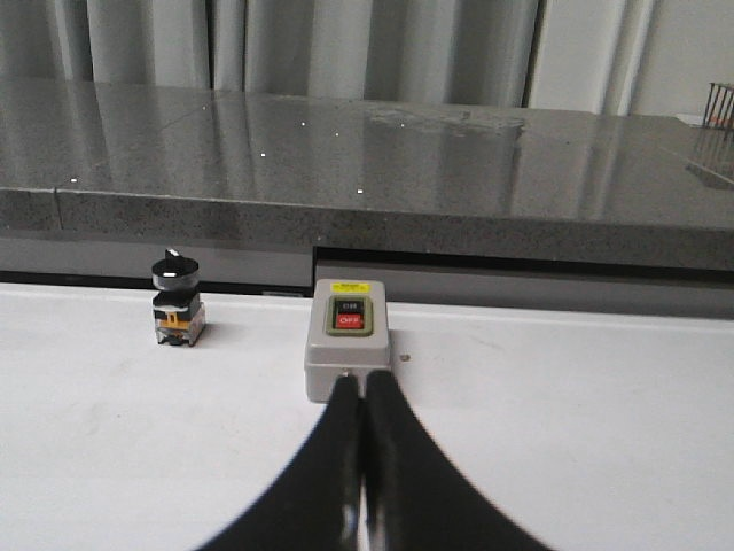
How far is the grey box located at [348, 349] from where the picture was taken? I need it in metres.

0.375 metres.

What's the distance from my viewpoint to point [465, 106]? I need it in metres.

1.011 metres.

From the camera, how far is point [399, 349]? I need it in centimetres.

46.0 centimetres.

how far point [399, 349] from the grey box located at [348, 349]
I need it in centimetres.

9.5 centimetres.

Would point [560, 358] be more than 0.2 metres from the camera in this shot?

Yes.

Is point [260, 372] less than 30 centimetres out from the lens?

No.

